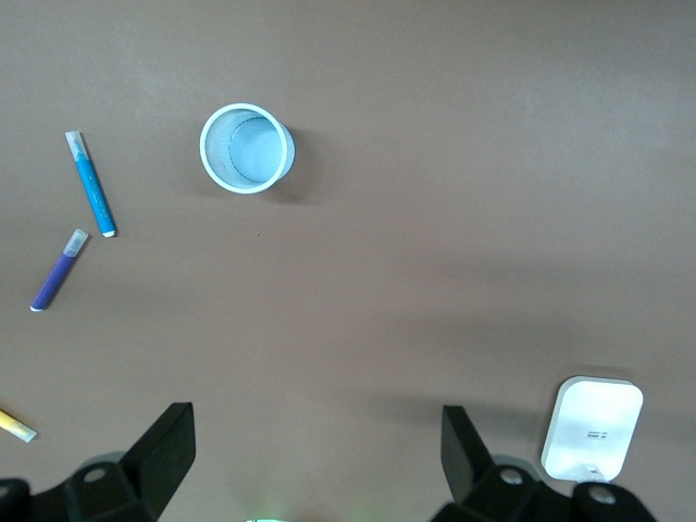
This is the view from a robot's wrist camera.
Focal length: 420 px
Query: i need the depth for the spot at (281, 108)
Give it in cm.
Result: 51.3
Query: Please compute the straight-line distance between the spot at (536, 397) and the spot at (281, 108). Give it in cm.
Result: 53.9
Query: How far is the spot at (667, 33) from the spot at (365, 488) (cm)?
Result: 73.5
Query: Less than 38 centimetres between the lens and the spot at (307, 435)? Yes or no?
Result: No.
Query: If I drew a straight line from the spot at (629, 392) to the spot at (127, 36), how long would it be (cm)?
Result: 81.0
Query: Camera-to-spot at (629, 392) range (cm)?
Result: 59.9
